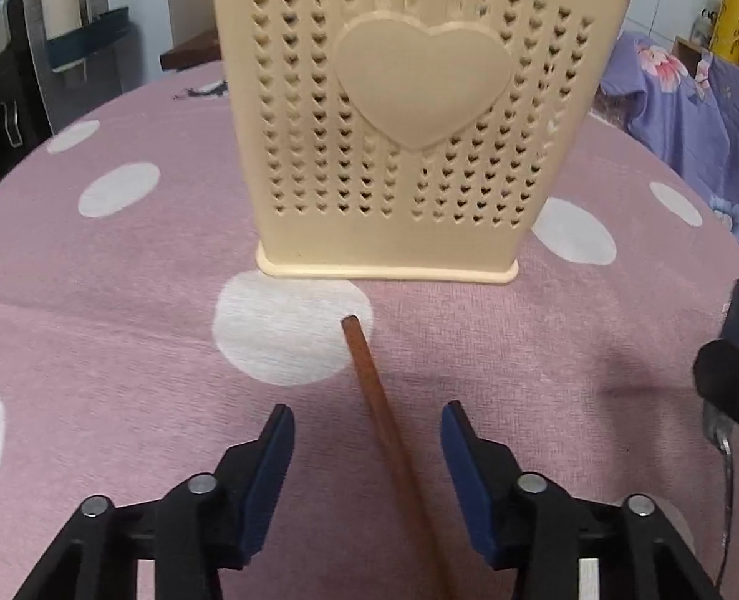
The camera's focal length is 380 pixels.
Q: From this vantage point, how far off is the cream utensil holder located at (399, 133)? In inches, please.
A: Somewhere near 4.9 inches.
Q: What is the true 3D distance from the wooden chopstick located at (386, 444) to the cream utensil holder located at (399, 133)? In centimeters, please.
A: I'd say 11.0 centimeters.
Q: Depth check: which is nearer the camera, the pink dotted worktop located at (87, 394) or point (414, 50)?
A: That's point (414, 50).
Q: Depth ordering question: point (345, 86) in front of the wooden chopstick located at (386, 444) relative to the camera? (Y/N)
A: Y.
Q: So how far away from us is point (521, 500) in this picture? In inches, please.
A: 2.7 inches from the camera.
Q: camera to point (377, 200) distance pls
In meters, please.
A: The depth is 0.150 meters.
